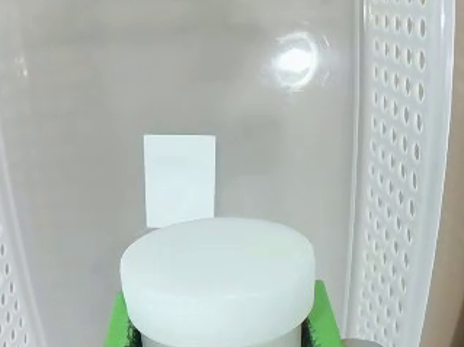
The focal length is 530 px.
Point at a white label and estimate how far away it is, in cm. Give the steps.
Position in the image: (178, 158)
Endpoints: (146, 181), (214, 181)
Size in the image = 214 − 146 = 68 px
Physical size ≈ 3.4 cm
Depth = focal length × physical size ÷ size in the image = 530 × 3.4 ÷ 68 = 26.5 cm
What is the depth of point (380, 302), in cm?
23.8
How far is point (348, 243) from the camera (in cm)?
26.9
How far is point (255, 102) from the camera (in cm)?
24.5
